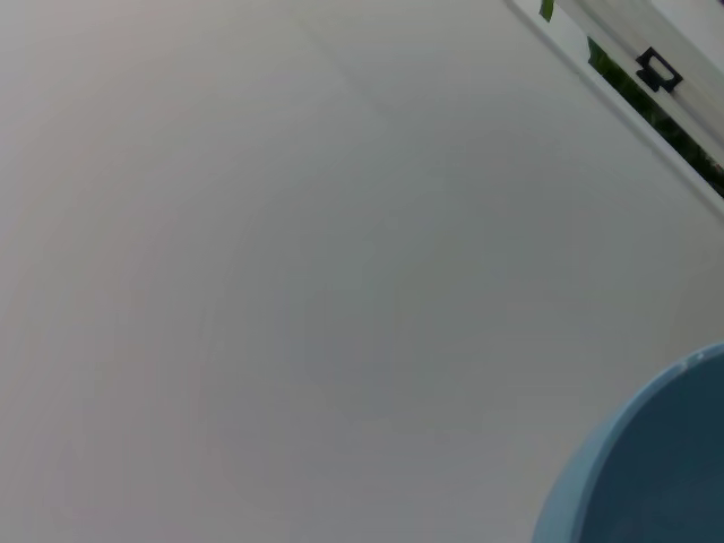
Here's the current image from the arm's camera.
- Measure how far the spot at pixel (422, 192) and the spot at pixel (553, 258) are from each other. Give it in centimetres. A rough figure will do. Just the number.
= 18
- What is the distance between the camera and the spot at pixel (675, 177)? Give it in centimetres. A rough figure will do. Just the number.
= 115
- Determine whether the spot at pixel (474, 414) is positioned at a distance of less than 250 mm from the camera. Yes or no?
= no
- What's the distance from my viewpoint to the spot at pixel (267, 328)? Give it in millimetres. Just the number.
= 503
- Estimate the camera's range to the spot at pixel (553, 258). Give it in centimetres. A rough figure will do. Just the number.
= 77
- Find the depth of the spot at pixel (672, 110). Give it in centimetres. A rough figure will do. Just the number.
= 216
